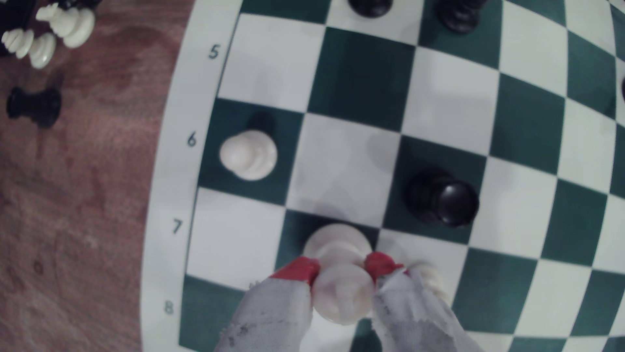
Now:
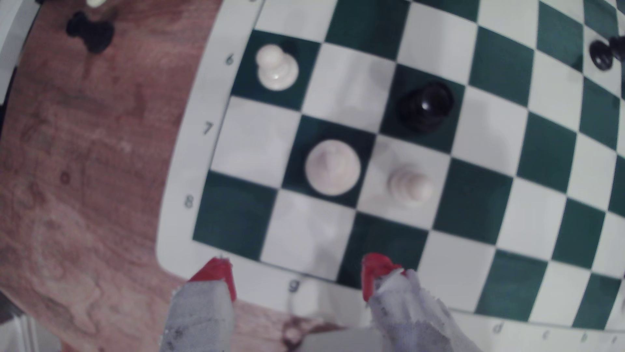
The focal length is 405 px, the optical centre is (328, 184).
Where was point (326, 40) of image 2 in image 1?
[310, 109]
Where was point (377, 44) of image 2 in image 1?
[376, 112]
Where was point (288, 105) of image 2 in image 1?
[269, 198]
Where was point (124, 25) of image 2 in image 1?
[70, 93]
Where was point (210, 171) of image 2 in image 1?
[187, 276]
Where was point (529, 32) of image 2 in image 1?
[559, 76]
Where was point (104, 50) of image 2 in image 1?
[53, 124]
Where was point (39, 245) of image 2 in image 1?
[28, 329]
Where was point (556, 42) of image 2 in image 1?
[587, 84]
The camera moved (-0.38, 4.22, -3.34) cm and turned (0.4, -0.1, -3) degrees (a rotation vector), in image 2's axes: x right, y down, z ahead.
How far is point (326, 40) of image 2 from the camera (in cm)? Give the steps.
Match in image 1: (310, 109)
Lens distortion: too large to triangulate
Depth ≈ 18.3 cm
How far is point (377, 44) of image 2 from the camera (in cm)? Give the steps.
Match in image 1: (376, 112)
Lens distortion: too large to triangulate
Depth ≈ 18.2 cm
